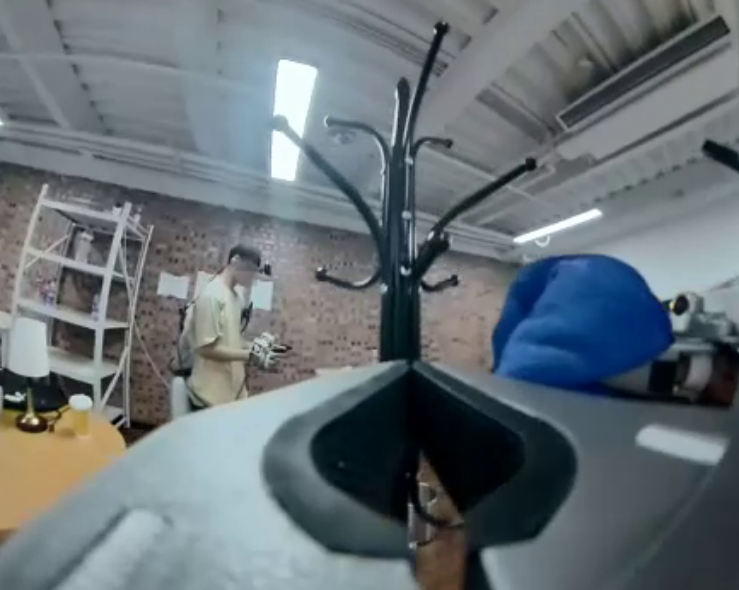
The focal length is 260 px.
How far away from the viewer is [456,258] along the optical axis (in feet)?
11.31

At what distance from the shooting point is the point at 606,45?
0.69m

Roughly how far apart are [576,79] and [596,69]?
0.17 meters

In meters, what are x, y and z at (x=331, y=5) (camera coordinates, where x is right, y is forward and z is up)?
(-0.260, 0.845, 1.522)

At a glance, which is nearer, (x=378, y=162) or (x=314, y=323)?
(x=378, y=162)

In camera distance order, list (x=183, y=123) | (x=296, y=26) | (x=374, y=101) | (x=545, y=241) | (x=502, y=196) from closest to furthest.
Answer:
(x=296, y=26)
(x=374, y=101)
(x=183, y=123)
(x=502, y=196)
(x=545, y=241)

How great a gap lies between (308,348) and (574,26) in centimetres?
327.7

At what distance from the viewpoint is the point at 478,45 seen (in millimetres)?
922

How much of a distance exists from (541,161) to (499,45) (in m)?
1.14

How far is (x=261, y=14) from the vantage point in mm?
883

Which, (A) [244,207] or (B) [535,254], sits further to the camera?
(B) [535,254]

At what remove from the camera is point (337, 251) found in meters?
2.77

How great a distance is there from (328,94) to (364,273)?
1.85m

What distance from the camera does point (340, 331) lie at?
272.3cm

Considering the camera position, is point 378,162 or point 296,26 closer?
point 296,26

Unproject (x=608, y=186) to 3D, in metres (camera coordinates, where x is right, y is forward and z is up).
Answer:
(2.974, 2.212, 1.207)

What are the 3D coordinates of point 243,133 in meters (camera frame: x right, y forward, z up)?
(-1.193, 1.930, 1.396)

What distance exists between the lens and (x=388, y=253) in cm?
31.8

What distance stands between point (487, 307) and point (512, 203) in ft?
5.36

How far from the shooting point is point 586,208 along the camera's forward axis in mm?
2730

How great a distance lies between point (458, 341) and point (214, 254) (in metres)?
2.99

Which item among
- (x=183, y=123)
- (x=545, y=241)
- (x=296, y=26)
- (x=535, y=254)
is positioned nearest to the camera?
(x=296, y=26)

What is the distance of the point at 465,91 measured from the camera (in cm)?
115.0
